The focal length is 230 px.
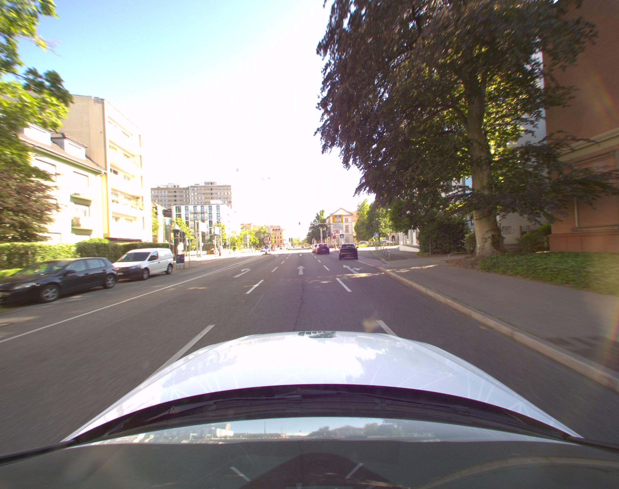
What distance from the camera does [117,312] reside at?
590cm

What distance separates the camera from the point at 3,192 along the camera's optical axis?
12.1 m

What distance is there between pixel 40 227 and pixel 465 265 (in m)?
24.3

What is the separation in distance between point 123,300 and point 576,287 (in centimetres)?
1294

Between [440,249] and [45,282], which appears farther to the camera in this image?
[440,249]

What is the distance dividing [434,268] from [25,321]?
14278 mm

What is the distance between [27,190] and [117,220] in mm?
17764

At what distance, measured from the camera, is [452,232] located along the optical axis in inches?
709

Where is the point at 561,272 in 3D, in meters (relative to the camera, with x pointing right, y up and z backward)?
(6.97, -0.81, -6.51)

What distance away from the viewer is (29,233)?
44.9 ft

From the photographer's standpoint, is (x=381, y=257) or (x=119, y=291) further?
(x=381, y=257)

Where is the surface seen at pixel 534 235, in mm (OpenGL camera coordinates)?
(12172, 439, -12794)

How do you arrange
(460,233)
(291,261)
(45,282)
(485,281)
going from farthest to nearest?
1. (291,261)
2. (460,233)
3. (45,282)
4. (485,281)

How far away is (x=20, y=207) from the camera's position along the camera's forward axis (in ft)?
42.0

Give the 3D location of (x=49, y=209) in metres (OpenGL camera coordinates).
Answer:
(-15.84, 1.97, -13.90)

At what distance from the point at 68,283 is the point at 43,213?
36.3 feet

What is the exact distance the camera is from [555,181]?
7.87 metres

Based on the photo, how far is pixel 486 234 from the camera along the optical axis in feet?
34.4

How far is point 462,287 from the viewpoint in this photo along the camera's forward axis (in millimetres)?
6825

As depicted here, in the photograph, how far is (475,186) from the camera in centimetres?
1075

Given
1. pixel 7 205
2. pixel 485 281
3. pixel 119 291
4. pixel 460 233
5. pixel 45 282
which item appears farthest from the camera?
pixel 460 233

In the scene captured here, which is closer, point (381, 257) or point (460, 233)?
point (460, 233)

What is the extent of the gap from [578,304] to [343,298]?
4883 mm
